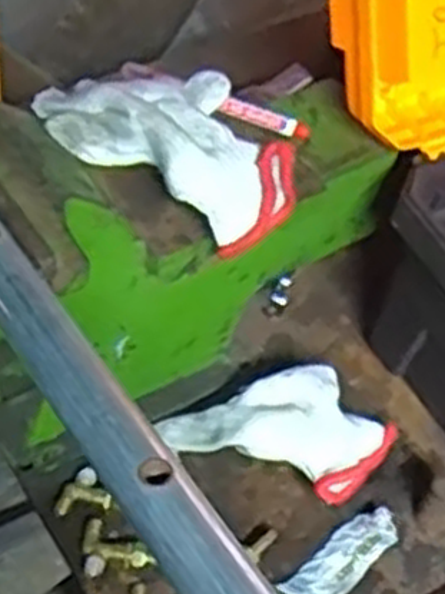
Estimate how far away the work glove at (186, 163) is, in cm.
63.2
